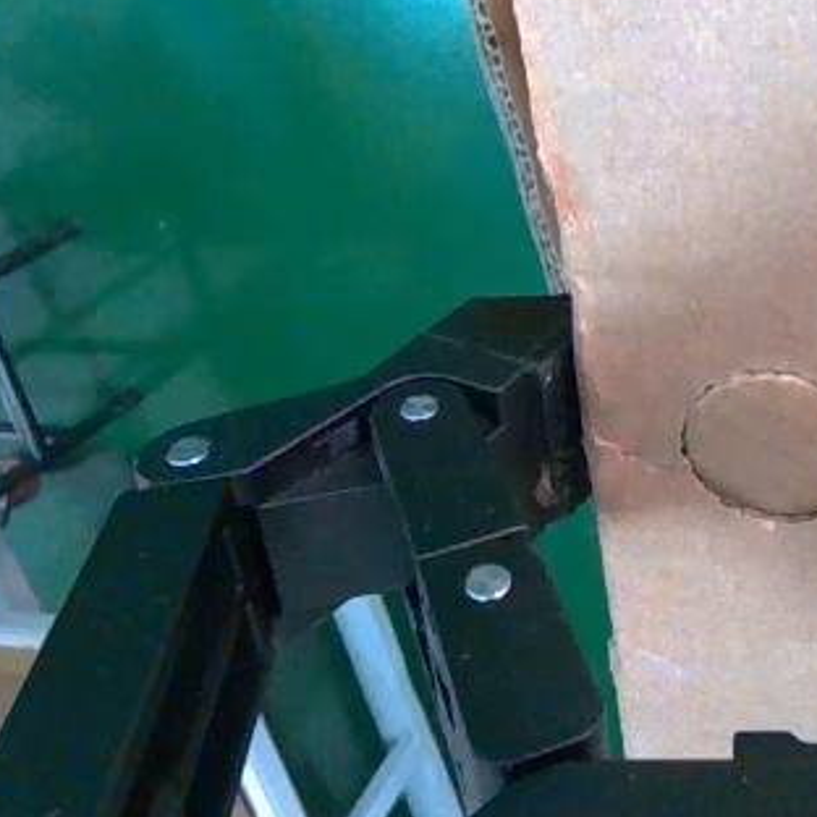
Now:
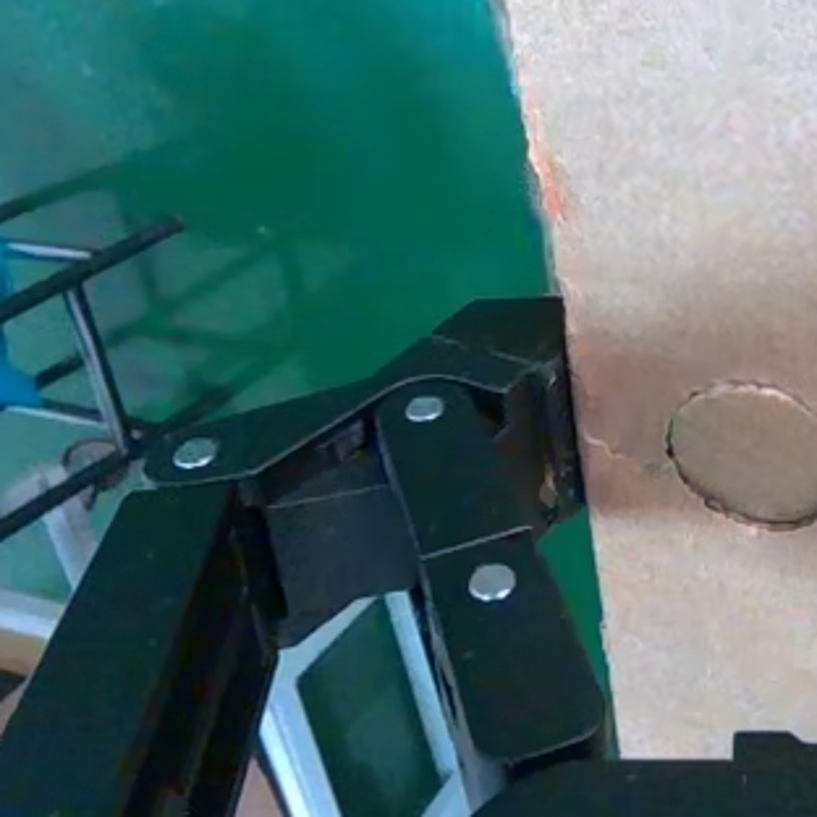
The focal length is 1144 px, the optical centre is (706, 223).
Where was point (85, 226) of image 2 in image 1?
out of view
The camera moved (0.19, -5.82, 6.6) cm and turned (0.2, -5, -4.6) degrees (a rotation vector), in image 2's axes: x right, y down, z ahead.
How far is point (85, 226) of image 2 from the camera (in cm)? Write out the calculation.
In image 1: out of view, so can't triangulate
Depth ≈ 188.5 cm
